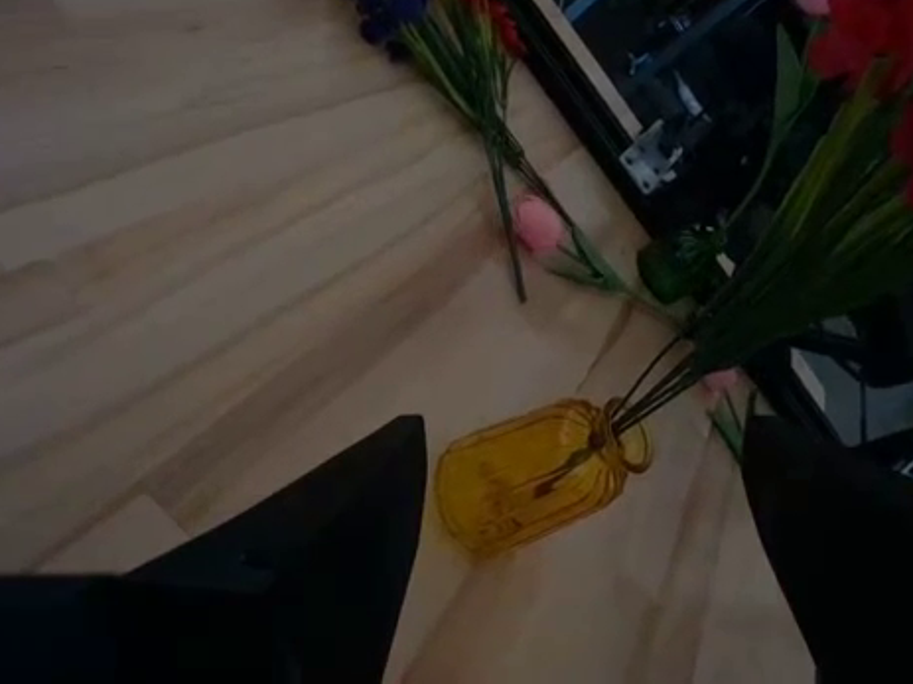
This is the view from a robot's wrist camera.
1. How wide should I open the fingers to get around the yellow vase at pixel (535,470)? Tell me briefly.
About 56 millimetres across.
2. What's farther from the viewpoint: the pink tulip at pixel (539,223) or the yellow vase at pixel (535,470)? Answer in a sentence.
It would be the pink tulip.
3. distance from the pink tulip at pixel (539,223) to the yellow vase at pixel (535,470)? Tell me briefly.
Roughly 255 millimetres.
